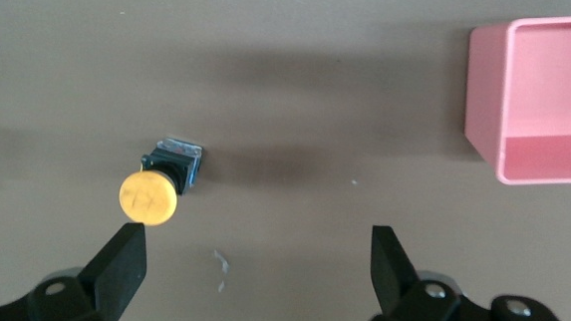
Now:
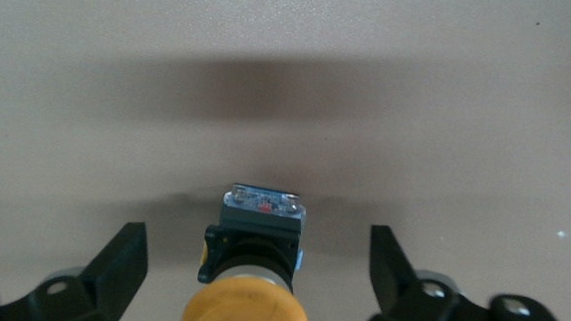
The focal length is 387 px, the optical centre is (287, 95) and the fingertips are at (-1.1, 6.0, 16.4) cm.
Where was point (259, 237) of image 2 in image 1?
[168, 163]
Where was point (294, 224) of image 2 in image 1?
[190, 160]
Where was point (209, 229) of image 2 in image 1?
[144, 156]
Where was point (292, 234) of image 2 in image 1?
[187, 164]
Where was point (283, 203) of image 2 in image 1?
[189, 149]
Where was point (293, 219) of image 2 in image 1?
[191, 157]
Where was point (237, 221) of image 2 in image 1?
[160, 155]
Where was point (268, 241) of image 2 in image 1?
[172, 165]
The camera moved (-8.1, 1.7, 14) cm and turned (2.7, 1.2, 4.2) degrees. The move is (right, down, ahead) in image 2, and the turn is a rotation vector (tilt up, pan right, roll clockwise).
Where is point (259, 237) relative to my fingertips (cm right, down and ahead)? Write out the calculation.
Same point in image 1: (168, 163)
Lens distortion: small
With the camera's turn undone = (168, 163) rotated by (-2.7, -1.2, -4.2) degrees = (164, 191)
Shift in x = 164 - 259 = -95 px
Pixels from centre = 164 - 287 = -123 px
Depth = (focal length * move right - pixels from centre * move ahead) / shift = (387 * (-8.1) - (-123) * 14) / (-95) = (-3134.7 - (-1722)) / (-95) = -1412.7 / (-95) = 14.9 cm
Right of the camera = (x - centre x) * depth / focal length = (259 - 287) * 14.9 / 387 = -1.1 cm
Down from the camera = (y - centre y) * depth / focal length = (237 - 95) * 14.9 / 387 = 5.5 cm
Offset = (right, down, depth) - fingertips = (-1.1, 5.5, 14.9) - (-1.1, 6.0, 16.4) = (0.0, -0.5, -1.5) cm
Would closing now pinch that exact spot? yes
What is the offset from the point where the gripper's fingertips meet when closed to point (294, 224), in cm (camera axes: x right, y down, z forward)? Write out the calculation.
Same point in image 1: (190, 160)
Lens distortion: small
With the camera's turn undone = (190, 160) rotated by (-2.7, -1.2, -4.2) degrees = (186, 187)
Shift in x = 186 - 294 = -108 px
Pixels from centre = 186 - 287 = -101 px
Depth = (focal length * move right - pixels from centre * move ahead) / shift = (387 * (-8.1) - (-101) * 14) / (-108) = (-3134.7 - (-1414)) / (-108) = -1720.7 / (-108) = 15.9 cm
Right of the camera = (x - centre x) * depth / focal length = (294 - 287) * 15.9 / 387 = 0.3 cm
Down from the camera = (y - centre y) * depth / focal length = (224 - 95) * 15.9 / 387 = 5.3 cm
Offset = (right, down, depth) - fingertips = (0.3, 5.3, 15.9) - (-1.1, 6.0, 16.4) = (1.4, -0.7, -0.5) cm
Would closing now pinch that exact spot? yes
